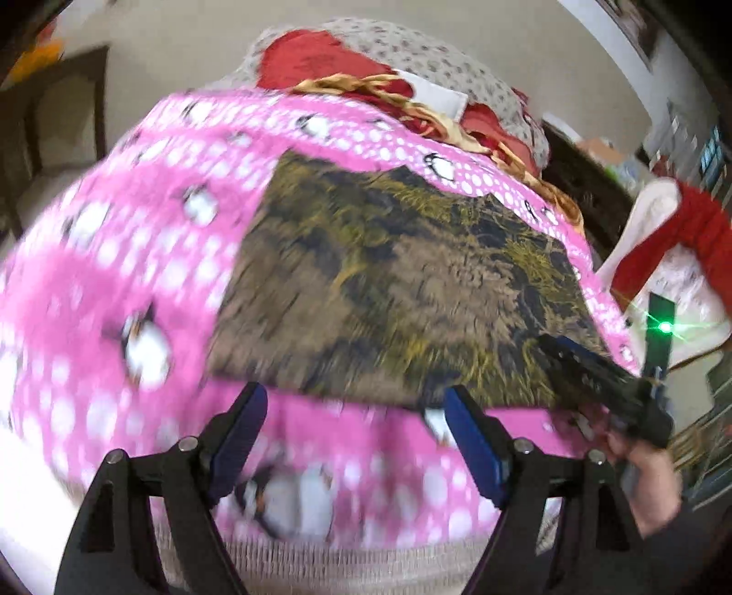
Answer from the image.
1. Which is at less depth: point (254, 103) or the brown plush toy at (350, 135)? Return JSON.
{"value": null}
